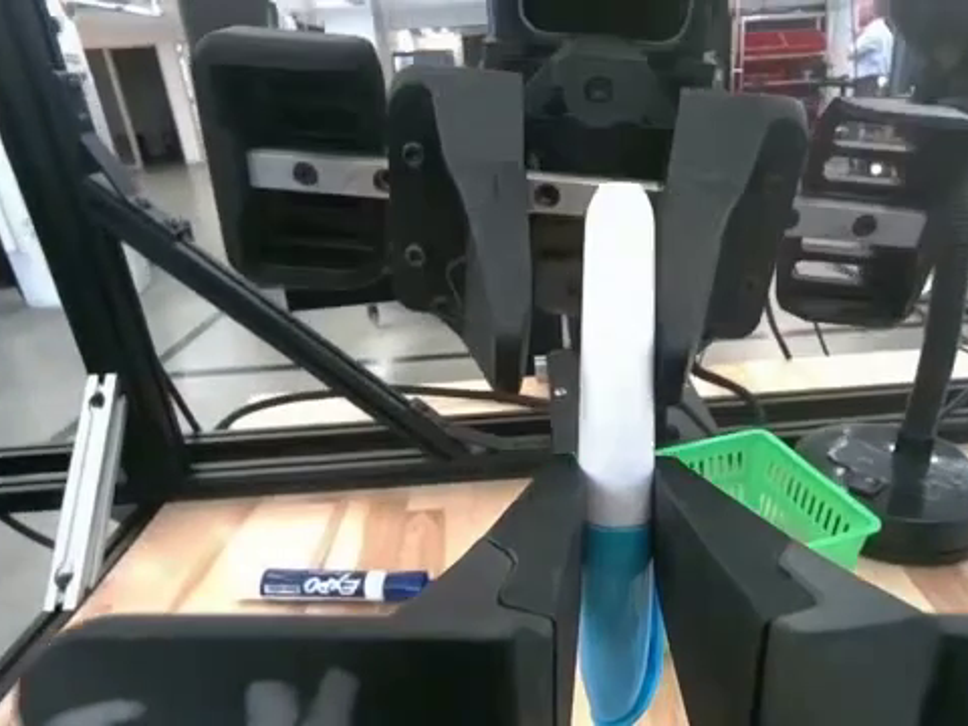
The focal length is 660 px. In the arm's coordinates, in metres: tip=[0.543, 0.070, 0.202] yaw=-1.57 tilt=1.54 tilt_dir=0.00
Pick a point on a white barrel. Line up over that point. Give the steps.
White barrel: pixel (616, 345)
Where the gripper would land: (614, 476)
Error right in the image: about -0.001 m
Error up in the image: about -0.010 m, ignoring height (the point only appears above the landing spot because of the viewpoint)
Image right, in the arm's axes = (cos(yaw), sin(yaw)) = (cos(-1.57), sin(-1.57)) = (0.001, -1.000)
Image up, in the arm's axes = (-sin(yaw), cos(yaw)) = (1.000, 0.001)
Move = error right * image right + error up * image up = -0.001 * (0.001, -1.000) + (-0.010) * (1.000, 0.001) = (-0.010, 0.001) m
Goal = tip + move = (0.543, 0.070) + (-0.010, 0.001) = (0.533, 0.071) m
Distance to move = sqrt((-0.010)^2 + 0.001^2) = 0.010 m
Already lined up (within 0.02 m)? 0.010 < 0.02, so yes
